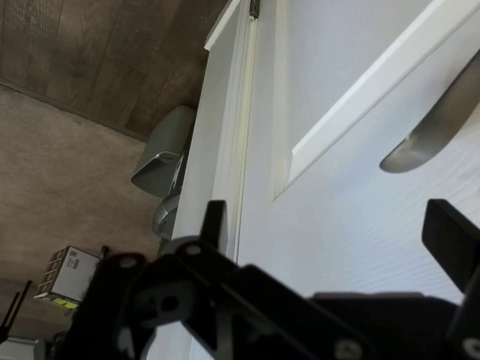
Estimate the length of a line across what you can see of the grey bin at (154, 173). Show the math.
Actual size ≈ 34.4 cm
Edges: (147, 192), (179, 106)
Apparent size = √((179 - 147)² + (192 - 106)²) = 92 px
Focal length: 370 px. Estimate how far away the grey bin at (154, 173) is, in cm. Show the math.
Depth = focal length × actual size / apparent size = 370 × 34.4 / 92 = 138.3 cm
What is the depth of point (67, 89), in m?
1.382
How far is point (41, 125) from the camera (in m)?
1.530
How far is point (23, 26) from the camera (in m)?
1.182
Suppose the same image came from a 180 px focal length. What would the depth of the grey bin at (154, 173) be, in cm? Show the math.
Depth = focal length × actual size / apparent size = 180 × 34.4 / 92 = 67.3 cm
